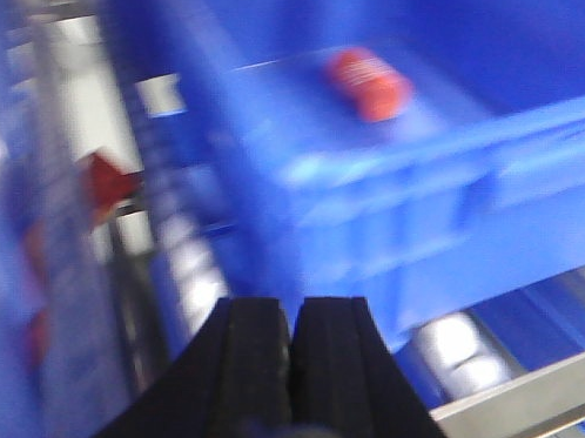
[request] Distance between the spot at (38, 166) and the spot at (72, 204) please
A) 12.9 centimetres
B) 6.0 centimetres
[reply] B) 6.0 centimetres
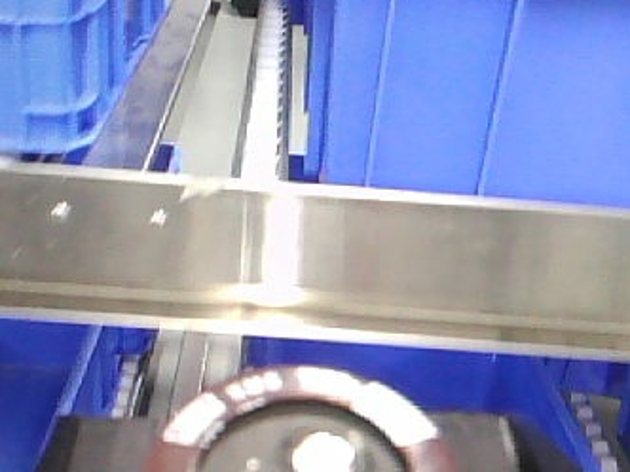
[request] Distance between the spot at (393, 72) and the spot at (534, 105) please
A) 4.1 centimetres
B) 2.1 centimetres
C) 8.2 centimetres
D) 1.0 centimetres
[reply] C) 8.2 centimetres
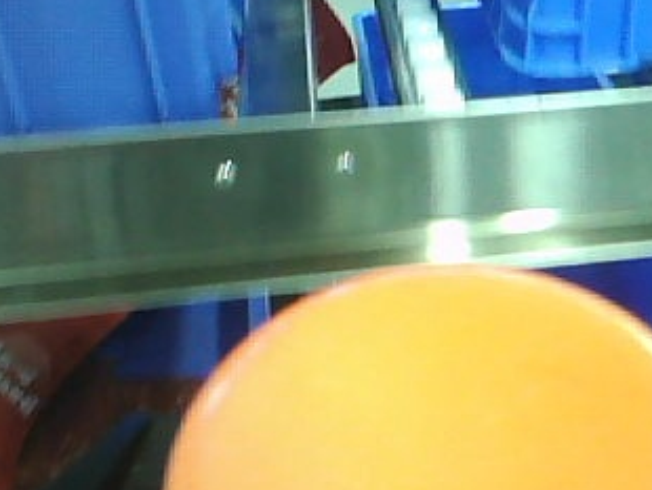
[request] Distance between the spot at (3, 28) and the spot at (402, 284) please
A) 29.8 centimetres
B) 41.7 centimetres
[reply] B) 41.7 centimetres
